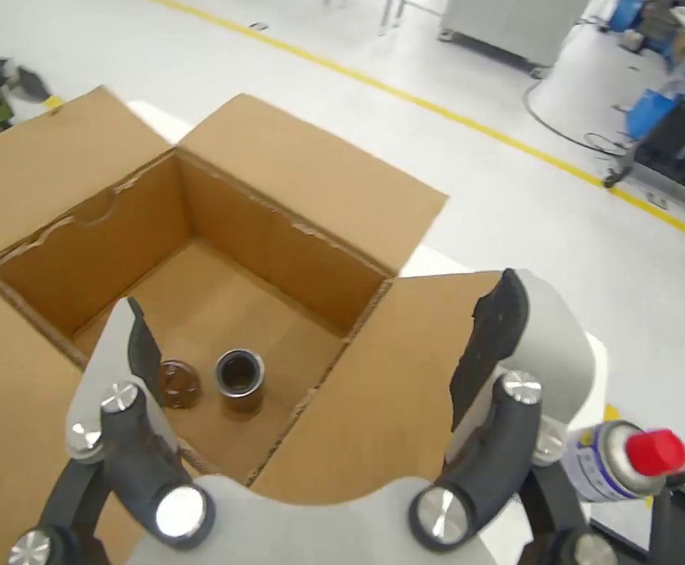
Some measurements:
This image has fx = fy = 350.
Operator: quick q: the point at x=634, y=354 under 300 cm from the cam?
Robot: Yes
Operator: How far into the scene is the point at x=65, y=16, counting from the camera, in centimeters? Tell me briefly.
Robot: The point at x=65, y=16 is at a depth of 223.9 cm.
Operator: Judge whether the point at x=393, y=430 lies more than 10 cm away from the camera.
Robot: Yes
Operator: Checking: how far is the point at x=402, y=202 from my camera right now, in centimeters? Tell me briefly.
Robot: In this image, the depth of the point at x=402, y=202 is roughly 37.5 cm.
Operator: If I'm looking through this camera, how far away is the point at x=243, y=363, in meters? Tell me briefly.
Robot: Along the camera's viewing axis, the point at x=243, y=363 is 0.363 m out.
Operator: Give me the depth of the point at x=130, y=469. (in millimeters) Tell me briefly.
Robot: Looking through the camera, the point at x=130, y=469 is about 65 mm away.
